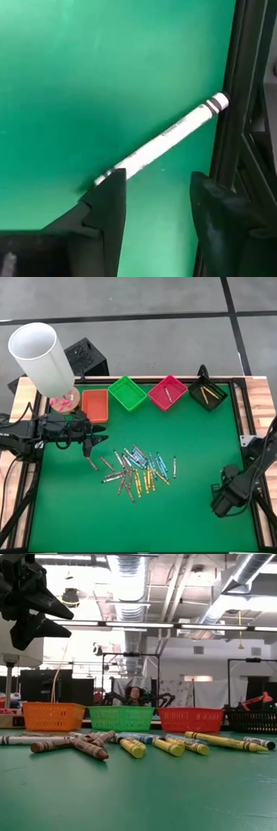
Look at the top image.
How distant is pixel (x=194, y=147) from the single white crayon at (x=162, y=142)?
Just about 0.024 m.
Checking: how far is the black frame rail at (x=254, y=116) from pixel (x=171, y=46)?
I get 0.052 m.
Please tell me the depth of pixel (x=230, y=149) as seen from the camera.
Around 0.132 m.
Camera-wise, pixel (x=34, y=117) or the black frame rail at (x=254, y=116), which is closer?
Going with pixel (x=34, y=117).
